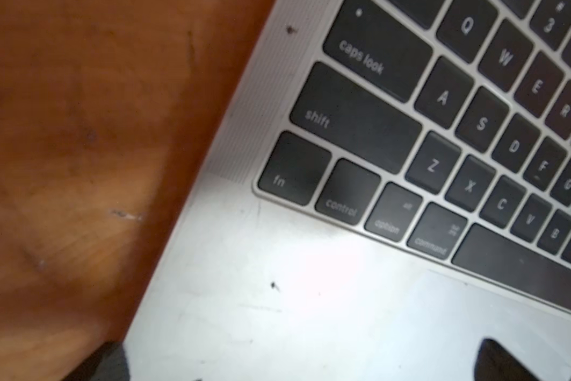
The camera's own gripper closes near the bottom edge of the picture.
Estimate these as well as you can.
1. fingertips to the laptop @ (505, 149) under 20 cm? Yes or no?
Yes.
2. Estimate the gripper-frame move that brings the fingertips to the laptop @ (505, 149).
7.2 cm right, 3.3 cm up and 4.9 cm forward.
